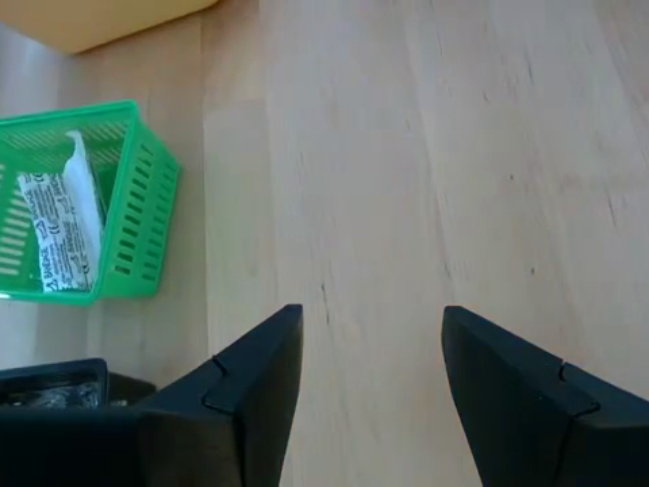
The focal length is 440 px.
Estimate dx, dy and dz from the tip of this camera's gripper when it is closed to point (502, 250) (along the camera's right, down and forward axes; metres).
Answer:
(0.073, -0.017, 0.097)

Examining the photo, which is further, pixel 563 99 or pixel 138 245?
pixel 138 245

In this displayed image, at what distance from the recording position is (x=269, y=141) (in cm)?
27.2

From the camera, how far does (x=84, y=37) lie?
13.33 inches

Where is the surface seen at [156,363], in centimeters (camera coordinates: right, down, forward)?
(-10.0, 7.1, 26.1)

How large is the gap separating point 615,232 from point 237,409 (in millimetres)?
195

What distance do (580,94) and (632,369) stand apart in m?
0.130

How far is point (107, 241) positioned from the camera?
225mm

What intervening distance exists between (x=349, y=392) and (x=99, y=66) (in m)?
0.320

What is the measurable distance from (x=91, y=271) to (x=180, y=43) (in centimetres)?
17.8

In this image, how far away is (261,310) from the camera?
0.803ft

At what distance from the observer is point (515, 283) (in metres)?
0.200

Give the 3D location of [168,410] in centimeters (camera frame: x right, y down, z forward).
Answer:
(-2.0, 2.2, 5.7)

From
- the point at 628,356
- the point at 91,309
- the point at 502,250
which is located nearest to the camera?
the point at 628,356

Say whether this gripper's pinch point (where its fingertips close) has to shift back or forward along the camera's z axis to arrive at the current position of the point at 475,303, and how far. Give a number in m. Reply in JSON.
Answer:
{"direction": "forward", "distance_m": 0.095}

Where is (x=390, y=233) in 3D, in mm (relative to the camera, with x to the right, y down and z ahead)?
(34, -5, 229)

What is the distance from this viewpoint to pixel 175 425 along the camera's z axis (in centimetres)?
4.0

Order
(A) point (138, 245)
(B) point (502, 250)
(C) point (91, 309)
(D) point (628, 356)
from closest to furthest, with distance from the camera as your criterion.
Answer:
(D) point (628, 356), (B) point (502, 250), (A) point (138, 245), (C) point (91, 309)

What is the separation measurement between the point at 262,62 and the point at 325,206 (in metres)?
0.116

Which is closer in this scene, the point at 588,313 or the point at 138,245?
the point at 588,313

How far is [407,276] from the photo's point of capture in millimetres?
219

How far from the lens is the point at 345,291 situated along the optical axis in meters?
0.229

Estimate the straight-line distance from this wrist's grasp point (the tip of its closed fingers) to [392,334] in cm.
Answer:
11.1

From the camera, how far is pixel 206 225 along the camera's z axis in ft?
0.898

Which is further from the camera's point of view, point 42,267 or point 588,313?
point 42,267

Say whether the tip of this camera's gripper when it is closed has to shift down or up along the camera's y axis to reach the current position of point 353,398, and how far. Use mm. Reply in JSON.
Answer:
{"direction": "down", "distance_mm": 56}

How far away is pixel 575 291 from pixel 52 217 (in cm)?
29.8
